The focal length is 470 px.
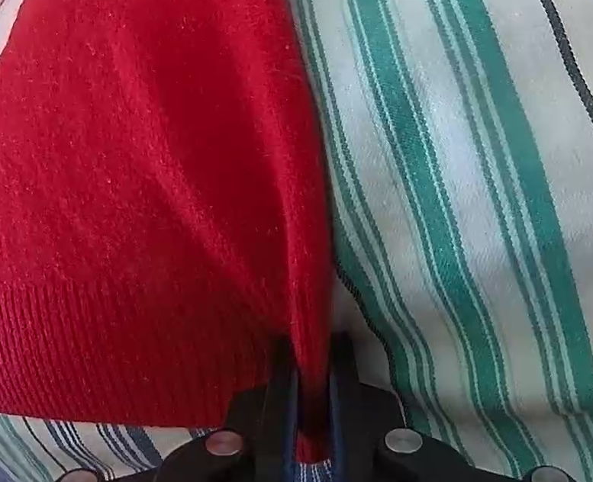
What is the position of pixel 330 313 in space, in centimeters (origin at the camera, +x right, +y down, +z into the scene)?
(0.7, 1.6, 10.1)

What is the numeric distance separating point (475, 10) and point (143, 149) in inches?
3.51

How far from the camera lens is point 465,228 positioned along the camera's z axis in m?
0.086

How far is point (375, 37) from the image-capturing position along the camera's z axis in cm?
9.4

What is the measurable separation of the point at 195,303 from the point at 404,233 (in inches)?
2.12

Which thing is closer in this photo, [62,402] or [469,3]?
[469,3]

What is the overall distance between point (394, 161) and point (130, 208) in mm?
71

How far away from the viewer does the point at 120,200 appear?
12.2 cm

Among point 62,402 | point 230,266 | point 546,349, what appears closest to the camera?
point 546,349

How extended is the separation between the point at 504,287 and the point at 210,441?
0.062m

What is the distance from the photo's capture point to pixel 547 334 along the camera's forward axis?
8.1 cm

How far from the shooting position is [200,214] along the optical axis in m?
0.111

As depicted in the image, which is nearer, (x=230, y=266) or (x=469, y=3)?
(x=469, y=3)

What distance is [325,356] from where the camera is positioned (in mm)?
100

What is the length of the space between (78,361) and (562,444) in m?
0.134

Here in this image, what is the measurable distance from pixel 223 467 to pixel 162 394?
58mm

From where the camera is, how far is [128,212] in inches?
4.75

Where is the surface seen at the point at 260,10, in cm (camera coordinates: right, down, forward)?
(-0.9, -5.9, 10.9)

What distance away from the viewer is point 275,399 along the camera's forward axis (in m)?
0.090

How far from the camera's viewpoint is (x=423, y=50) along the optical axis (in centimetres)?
8.9

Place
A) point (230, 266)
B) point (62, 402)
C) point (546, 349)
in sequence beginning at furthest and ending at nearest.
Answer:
point (62, 402) > point (230, 266) > point (546, 349)

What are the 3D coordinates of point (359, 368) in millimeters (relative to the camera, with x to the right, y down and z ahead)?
(14, 29, 104)

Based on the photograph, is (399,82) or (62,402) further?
(62,402)
